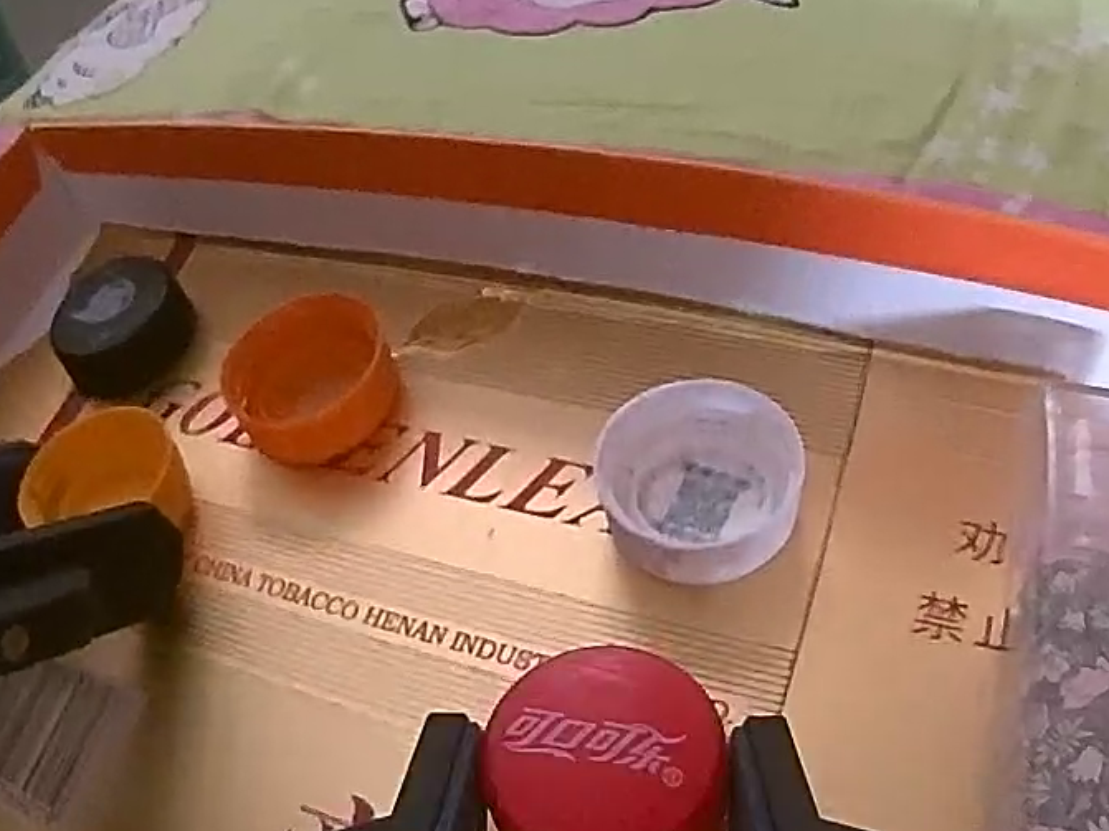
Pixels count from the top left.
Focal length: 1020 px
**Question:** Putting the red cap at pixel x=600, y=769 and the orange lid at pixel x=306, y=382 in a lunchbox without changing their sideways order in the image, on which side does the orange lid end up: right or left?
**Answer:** left

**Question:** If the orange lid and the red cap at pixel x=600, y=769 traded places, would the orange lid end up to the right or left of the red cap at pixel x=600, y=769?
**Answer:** right

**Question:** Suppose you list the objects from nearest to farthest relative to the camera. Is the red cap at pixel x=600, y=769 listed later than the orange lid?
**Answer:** no

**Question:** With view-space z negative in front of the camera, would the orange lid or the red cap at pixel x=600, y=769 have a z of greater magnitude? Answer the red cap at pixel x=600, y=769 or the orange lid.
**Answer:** the orange lid

